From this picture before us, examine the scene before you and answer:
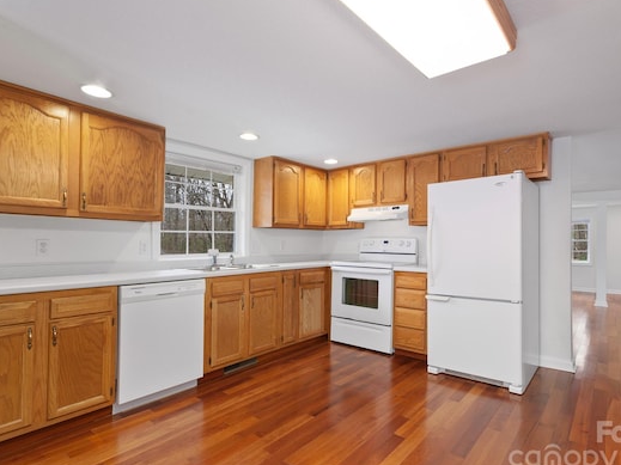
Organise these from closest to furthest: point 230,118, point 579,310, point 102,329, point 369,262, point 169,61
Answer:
1. point 169,61
2. point 102,329
3. point 230,118
4. point 369,262
5. point 579,310

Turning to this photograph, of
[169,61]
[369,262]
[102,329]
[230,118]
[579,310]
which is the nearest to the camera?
[169,61]

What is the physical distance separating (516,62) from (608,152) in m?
2.69

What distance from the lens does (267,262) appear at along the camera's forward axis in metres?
4.44

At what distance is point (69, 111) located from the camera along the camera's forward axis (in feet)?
8.64

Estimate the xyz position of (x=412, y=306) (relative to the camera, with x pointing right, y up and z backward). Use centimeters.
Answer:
(105, -76, -359)

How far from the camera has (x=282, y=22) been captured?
1.63 meters

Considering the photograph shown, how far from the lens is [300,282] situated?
156 inches

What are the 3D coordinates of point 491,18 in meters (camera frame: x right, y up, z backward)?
(0.74, 0.87, -1.41)

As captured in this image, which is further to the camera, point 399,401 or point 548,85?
point 399,401

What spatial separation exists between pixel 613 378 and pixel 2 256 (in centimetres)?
488

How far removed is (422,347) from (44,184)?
3.37m

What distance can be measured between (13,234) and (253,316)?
188 centimetres

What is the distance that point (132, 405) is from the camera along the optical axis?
263 cm

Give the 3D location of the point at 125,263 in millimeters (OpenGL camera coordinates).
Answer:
(-1564, -267, -3170)

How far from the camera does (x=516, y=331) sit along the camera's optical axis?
271 cm

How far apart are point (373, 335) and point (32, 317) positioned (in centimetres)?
286

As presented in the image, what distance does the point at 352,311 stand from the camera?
401cm

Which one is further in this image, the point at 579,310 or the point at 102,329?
the point at 579,310

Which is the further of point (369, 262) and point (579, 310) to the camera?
point (579, 310)

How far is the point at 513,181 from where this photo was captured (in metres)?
2.76

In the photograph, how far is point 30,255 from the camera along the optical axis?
2.68 meters

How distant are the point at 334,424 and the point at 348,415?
0.16m
